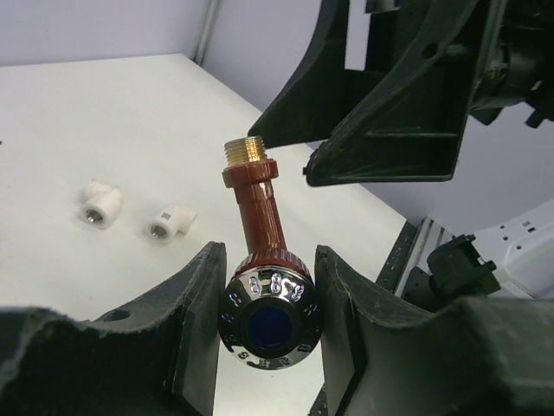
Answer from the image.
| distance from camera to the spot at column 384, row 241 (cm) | 65 |
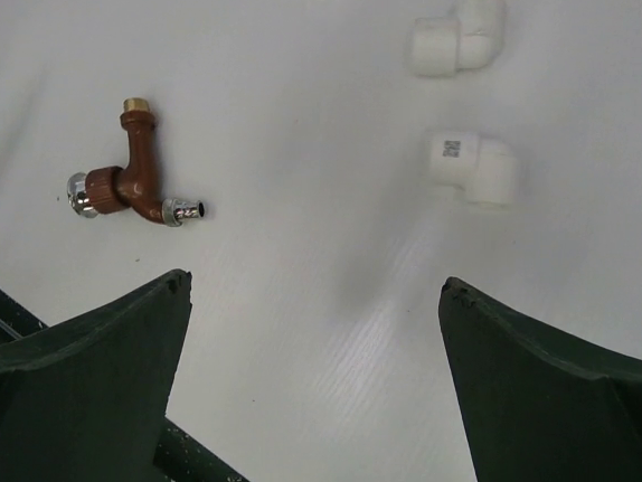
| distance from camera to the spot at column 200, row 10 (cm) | 36 |
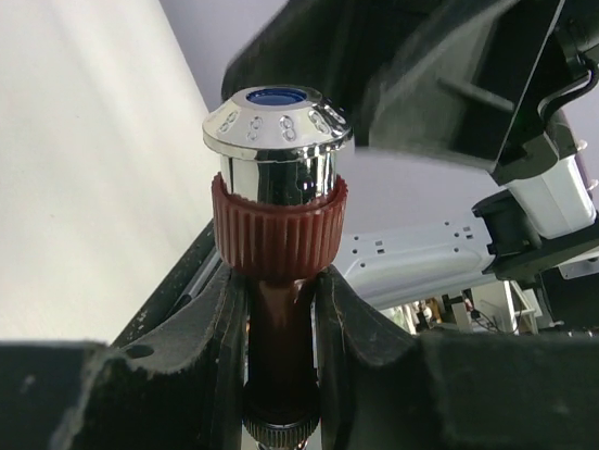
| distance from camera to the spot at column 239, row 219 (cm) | 10 |
